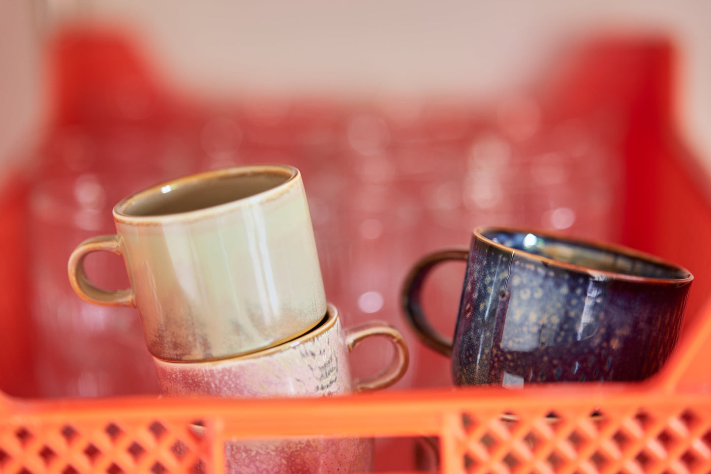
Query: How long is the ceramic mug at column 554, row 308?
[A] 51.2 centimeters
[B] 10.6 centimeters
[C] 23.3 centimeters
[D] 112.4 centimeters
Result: [B]
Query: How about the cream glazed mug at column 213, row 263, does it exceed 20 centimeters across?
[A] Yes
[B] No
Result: [B]
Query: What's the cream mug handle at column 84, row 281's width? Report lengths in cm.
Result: 2.3 centimeters.
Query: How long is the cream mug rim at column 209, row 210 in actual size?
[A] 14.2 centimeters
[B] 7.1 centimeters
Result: [B]
